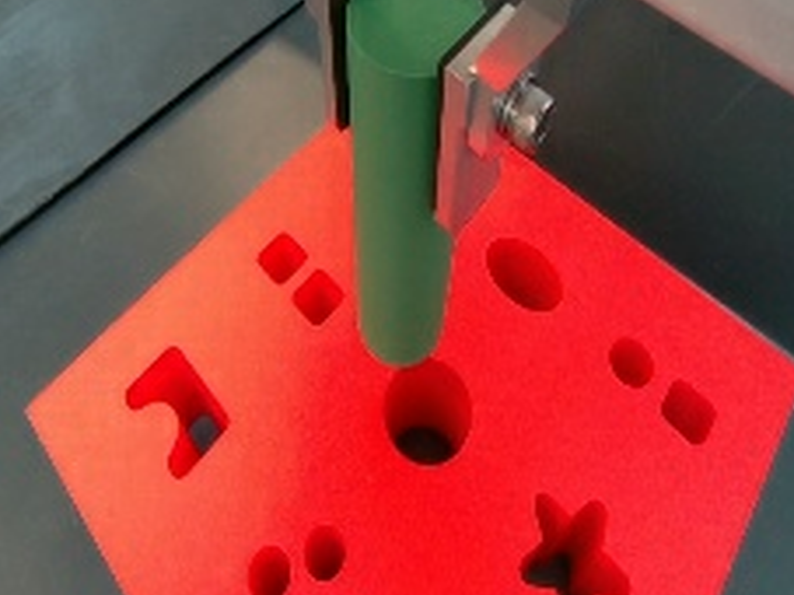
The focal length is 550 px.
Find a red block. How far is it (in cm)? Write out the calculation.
Location: (554, 505)
Edges: (33, 420), (785, 420)
Span in the image = 785 − 33 = 752 px
Real span ≈ 30.1 cm
Distance = focal length × real span ÷ span in the image = 550 × 30.1 ÷ 752 = 22.0 cm
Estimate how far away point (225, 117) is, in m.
0.374
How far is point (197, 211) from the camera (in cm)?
33.5
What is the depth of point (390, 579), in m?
0.190
